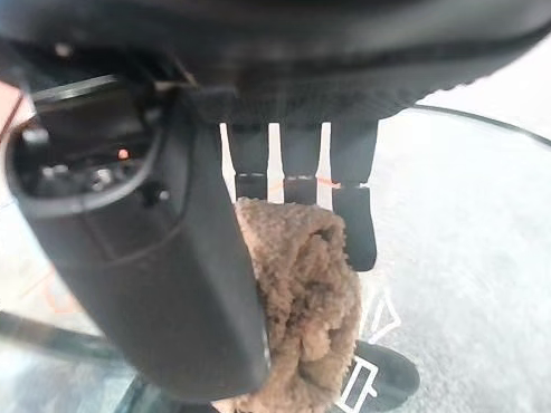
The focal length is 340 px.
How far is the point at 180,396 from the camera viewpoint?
70 mm

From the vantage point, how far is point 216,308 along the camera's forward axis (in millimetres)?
60

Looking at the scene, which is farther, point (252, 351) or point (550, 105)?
point (550, 105)

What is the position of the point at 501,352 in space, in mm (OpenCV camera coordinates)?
(261, 169, 388)

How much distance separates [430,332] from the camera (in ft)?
1.426

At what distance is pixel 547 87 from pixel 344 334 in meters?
0.670

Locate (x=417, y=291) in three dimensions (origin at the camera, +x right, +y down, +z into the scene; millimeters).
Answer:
(199, 121, 473)

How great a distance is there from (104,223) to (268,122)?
4.1 centimetres

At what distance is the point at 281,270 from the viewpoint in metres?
0.091

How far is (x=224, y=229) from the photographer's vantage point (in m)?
0.061

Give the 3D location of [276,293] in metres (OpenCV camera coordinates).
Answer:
(0.000, 0.023, 0.090)

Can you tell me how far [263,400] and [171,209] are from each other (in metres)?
0.067

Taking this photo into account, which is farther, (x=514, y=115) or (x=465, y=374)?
(x=514, y=115)

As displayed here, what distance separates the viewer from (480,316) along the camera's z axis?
1.378ft

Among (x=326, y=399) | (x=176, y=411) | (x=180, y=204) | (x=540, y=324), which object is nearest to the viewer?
(x=180, y=204)

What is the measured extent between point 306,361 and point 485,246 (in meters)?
0.462

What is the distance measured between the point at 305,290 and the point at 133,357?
0.165 feet

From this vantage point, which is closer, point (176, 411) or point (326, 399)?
point (326, 399)

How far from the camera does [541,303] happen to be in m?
0.399

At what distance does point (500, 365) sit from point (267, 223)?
42.0 cm

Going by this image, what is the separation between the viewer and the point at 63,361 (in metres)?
0.258

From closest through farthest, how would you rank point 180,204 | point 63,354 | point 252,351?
point 180,204 → point 252,351 → point 63,354

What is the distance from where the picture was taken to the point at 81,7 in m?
0.042
